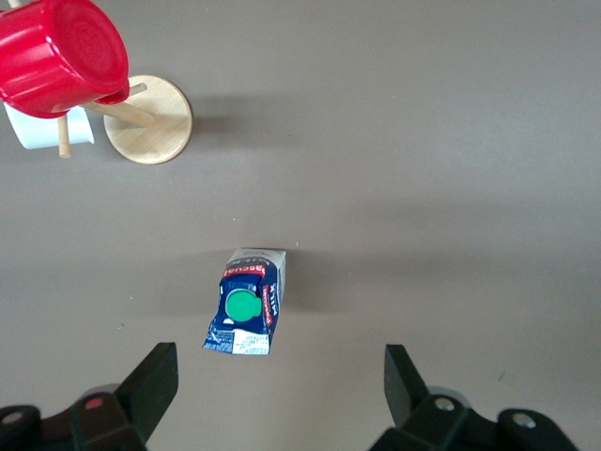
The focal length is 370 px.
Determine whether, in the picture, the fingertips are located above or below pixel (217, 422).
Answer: above
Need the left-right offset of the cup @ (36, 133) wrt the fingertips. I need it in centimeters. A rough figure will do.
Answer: left: 26
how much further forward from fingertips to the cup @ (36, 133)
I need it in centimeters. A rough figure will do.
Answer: 22
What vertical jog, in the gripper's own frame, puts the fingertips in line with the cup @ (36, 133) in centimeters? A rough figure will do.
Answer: up: 14
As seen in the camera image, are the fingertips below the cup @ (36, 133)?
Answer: yes
